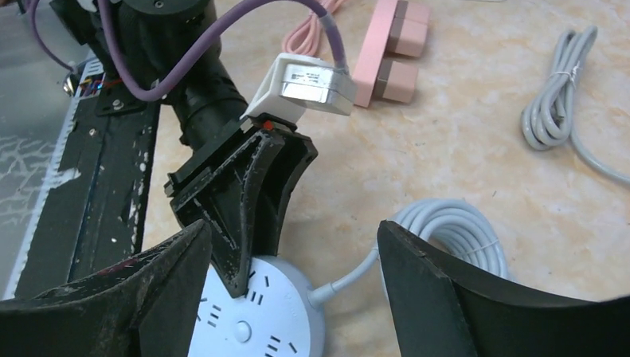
Question: which is nearer, pixel 192,355 or pixel 10,90
Answer: Pixel 192,355

Question: What's the camera's distance to pixel 287,96?
Answer: 9.0 inches

Question: Pixel 192,355 and pixel 527,164: distance?
Answer: 14.1 inches

Question: Given 9 inches, is pixel 527,164 nearer the camera than that? (Y/N)
Answer: N

Question: Quick one: depth of pixel 297,83?
Answer: 8.9 inches

